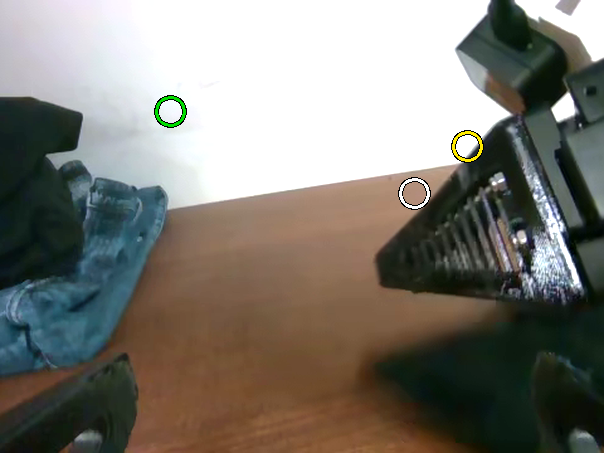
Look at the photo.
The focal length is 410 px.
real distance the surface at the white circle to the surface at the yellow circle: 14.8 cm
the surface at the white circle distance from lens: 57.1 cm
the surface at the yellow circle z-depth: 63.6 cm
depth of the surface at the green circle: 56.5 cm
